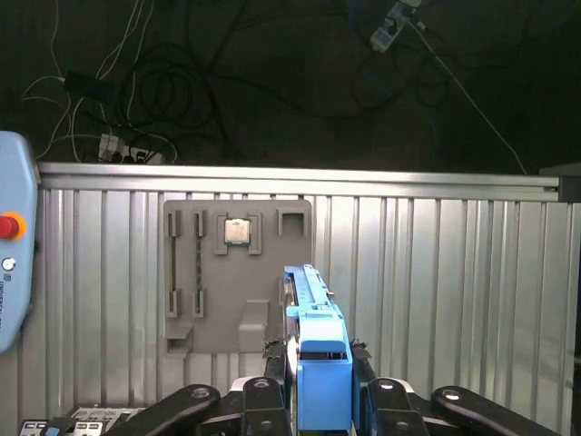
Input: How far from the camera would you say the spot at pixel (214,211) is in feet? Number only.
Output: 1.6
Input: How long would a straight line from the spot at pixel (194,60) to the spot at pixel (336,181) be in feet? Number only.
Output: 3.4
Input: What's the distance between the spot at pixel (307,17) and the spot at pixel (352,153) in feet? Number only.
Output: 1.7
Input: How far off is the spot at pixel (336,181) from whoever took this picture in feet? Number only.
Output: 1.7
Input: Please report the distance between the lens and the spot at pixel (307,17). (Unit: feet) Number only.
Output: 4.2
